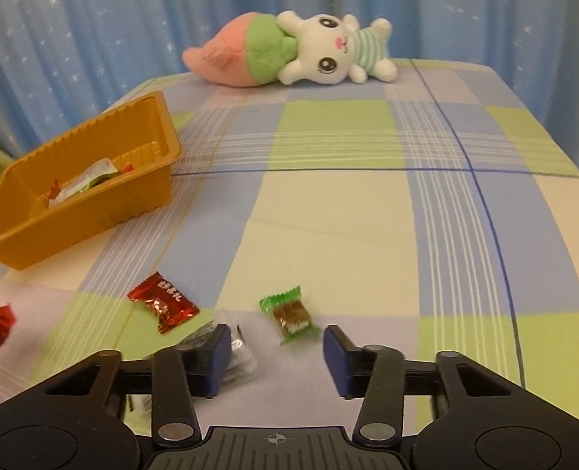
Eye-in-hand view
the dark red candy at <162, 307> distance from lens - 23.7 cm
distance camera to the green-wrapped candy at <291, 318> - 21.8 cm
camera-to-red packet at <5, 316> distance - 20.1 cm
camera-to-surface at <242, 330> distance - 23.1 cm
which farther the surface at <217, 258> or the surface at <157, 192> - the surface at <157, 192>
